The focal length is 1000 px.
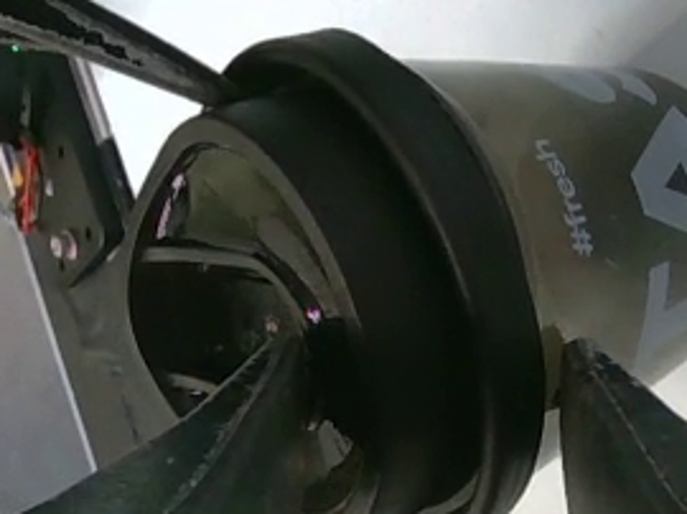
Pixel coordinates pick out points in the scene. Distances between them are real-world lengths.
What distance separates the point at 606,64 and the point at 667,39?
0.059 feet

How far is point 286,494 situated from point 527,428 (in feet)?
0.118

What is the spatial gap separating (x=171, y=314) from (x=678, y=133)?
10.0 cm

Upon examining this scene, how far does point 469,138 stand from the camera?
139 mm

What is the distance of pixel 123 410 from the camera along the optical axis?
0.472m

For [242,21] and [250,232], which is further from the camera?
[242,21]

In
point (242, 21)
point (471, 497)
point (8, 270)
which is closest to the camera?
point (471, 497)

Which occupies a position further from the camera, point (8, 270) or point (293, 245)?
point (8, 270)

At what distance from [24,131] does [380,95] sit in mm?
369

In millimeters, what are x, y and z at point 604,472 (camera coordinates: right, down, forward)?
(29, 24, 108)

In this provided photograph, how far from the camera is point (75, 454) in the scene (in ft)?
1.755

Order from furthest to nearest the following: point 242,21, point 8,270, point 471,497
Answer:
point 8,270, point 242,21, point 471,497

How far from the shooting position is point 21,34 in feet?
0.477

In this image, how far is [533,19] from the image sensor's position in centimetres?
24.4

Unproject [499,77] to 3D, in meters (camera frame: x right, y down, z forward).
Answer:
(0.027, -0.031, 0.168)

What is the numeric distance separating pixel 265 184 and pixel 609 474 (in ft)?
0.234

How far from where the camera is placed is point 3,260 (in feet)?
1.871

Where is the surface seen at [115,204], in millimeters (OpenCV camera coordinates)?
(-98, -23, 447)

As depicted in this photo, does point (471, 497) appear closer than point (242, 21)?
Yes

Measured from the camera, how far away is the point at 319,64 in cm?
14.8

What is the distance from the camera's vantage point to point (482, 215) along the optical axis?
0.443ft

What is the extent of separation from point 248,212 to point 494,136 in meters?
0.041

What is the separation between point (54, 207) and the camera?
1.577 ft
